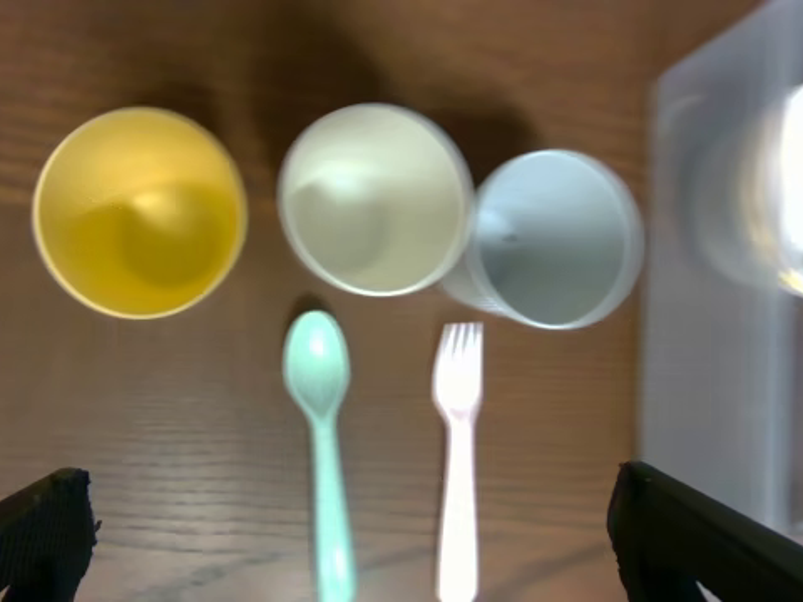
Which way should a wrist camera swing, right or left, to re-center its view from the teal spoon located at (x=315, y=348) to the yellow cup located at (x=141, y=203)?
left
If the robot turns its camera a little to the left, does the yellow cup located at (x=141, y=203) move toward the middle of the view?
yes
